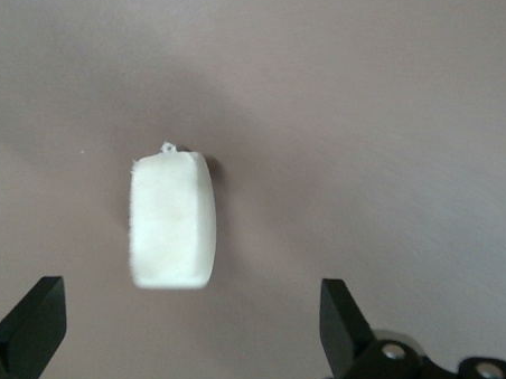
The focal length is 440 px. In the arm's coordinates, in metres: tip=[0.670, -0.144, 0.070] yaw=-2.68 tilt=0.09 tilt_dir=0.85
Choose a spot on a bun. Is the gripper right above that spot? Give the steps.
Bun: pixel (174, 219)
Spot straight below the gripper: (206, 257)
Offset right in the image ≈ -0.014 m
Offset up in the image ≈ 0.019 m
Image right, in the arm's axes = (cos(yaw), sin(yaw)) = (cos(-2.68), sin(-2.68)) = (-0.895, -0.445)
Image up, in the arm's axes = (-sin(yaw), cos(yaw)) = (0.445, -0.895)
Move = offset right × image right + offset up × image up = -0.014 × (-0.895, -0.445) + 0.019 × (0.445, -0.895) = (0.021, -0.011) m
Target = tip + move = (0.670, -0.144) + (0.021, -0.011) = (0.691, -0.155) m
Length of the move = √(0.021² + (-0.011)²) = 0.024 m
Lined up (within 0.02 m)? 0.024 ≥ 0.02, so no
